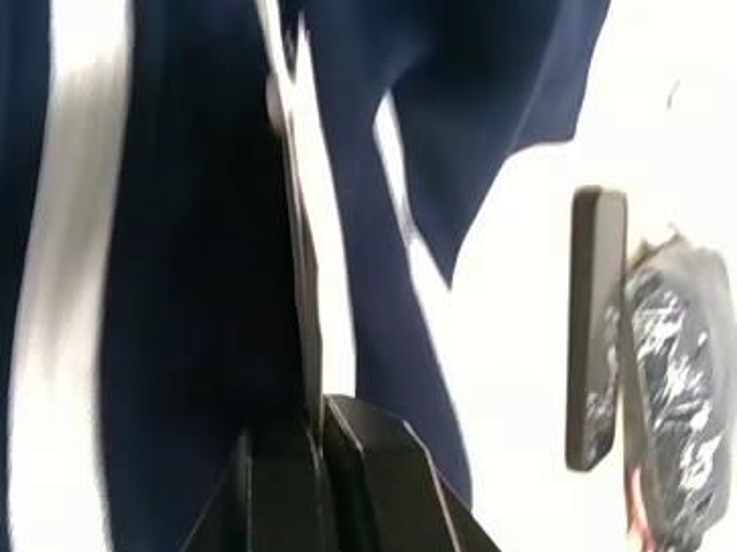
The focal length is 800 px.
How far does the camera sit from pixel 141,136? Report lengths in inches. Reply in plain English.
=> The z-distance from the camera to pixel 141,136 is 4.7 inches.
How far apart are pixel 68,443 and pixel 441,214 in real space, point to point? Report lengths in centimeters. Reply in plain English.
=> The distance from pixel 68,443 to pixel 441,214 is 9.0 centimeters.
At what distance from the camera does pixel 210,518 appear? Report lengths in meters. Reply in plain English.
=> Pixel 210,518 has a depth from the camera of 0.071 meters.
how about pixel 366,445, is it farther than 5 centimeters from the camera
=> Yes.
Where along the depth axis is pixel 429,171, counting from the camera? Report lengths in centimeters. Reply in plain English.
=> Looking through the camera, pixel 429,171 is about 16.2 centimeters away.
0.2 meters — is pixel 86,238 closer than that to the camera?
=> Yes.
